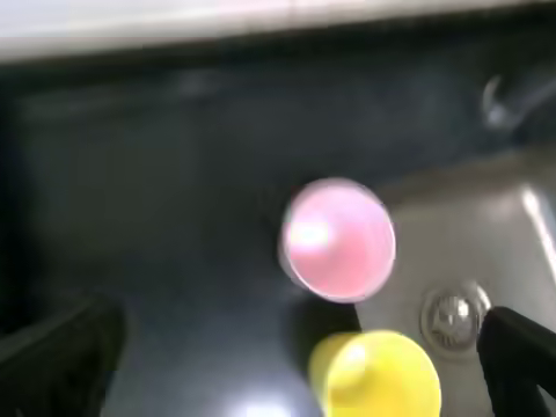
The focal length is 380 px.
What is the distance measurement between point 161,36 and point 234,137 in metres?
0.11

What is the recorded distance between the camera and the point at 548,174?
438mm

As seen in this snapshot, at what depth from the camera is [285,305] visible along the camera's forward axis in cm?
33.7

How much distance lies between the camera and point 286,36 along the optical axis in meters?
0.35

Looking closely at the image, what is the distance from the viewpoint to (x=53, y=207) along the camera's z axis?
0.32m

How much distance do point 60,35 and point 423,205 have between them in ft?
1.19

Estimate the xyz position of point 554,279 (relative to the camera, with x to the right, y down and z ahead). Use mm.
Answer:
(310, 80, 412)

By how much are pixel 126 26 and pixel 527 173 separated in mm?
448

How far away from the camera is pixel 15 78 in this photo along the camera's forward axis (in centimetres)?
29.6

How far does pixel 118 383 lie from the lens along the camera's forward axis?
290mm

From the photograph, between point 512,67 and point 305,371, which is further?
point 512,67

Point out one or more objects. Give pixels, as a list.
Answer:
- yellow cup (380, 373)
- pink cup (337, 239)

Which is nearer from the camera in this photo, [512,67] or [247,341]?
[247,341]

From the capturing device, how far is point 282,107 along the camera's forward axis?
39.4 cm

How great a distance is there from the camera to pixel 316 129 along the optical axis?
15.55 inches

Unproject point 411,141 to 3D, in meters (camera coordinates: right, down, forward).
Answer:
(0.150, -0.075, 0.418)

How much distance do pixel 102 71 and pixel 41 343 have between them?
0.30 m
